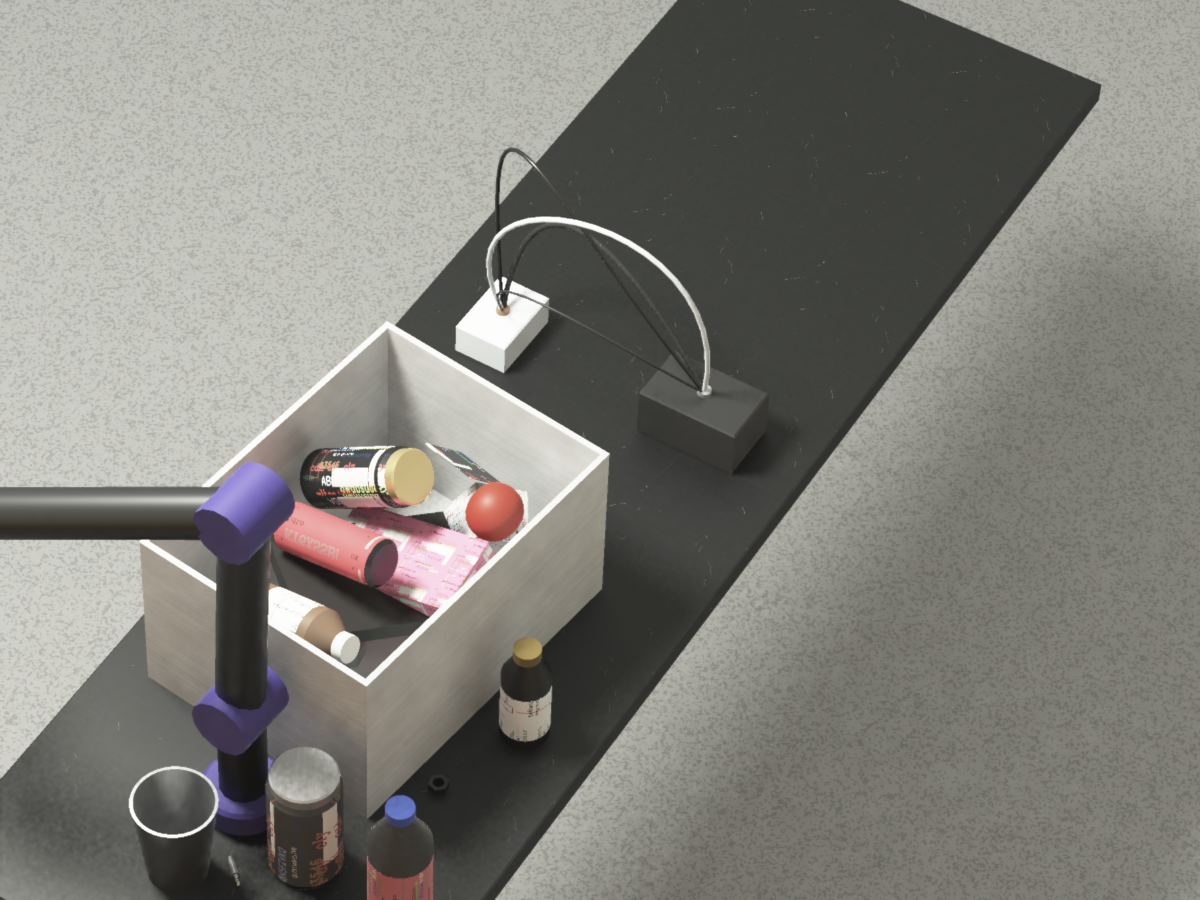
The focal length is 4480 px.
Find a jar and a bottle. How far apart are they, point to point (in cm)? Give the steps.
Jar: at (366, 477), depth ≈ 468.1 cm
Bottle: at (525, 696), depth ≈ 463.2 cm
Gap in the image plane ≈ 28.1 cm
Depth gap = 468.1 − 463.2 = 4.9 cm
Straight-line distance = √(gap in the image plane² + depth gap²) = √(28.1² + 4.9²) = 28.5 cm
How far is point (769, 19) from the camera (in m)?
5.46
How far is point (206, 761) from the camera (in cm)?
467.5
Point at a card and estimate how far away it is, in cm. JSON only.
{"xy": [464, 464], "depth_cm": 474.2}
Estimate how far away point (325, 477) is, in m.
4.73
